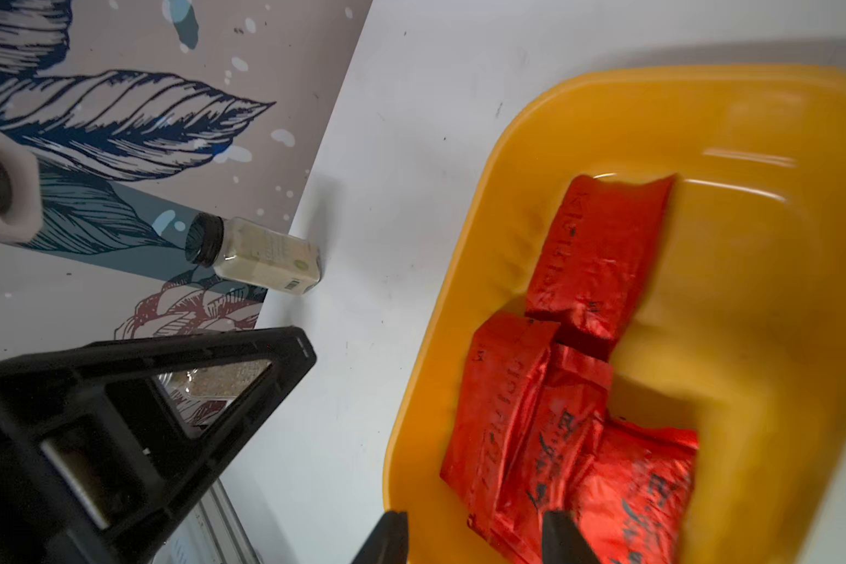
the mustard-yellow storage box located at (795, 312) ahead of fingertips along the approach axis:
3in
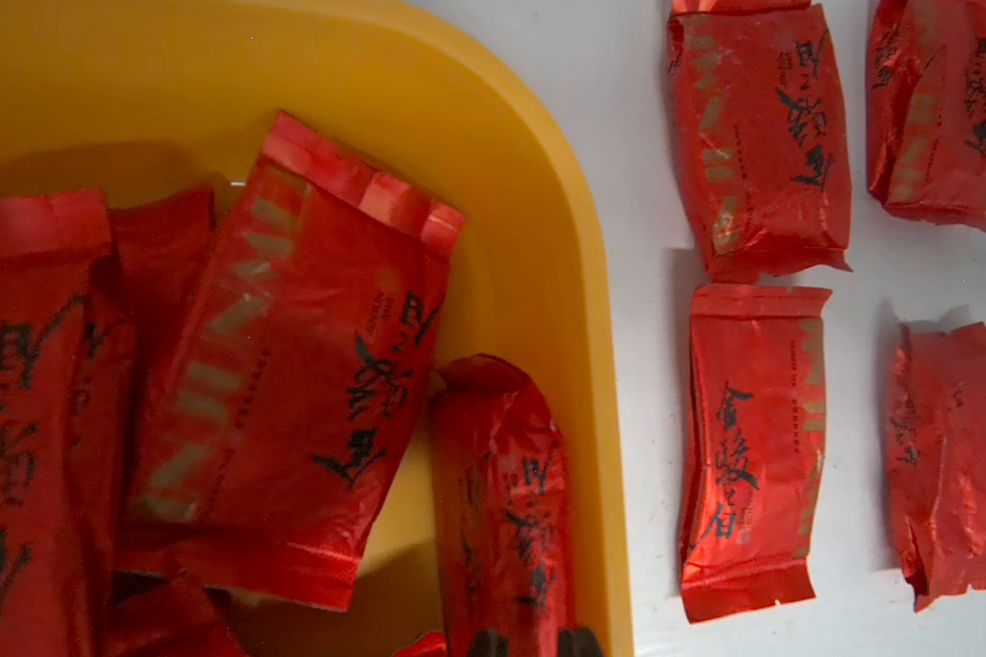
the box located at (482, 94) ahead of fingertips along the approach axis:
2in
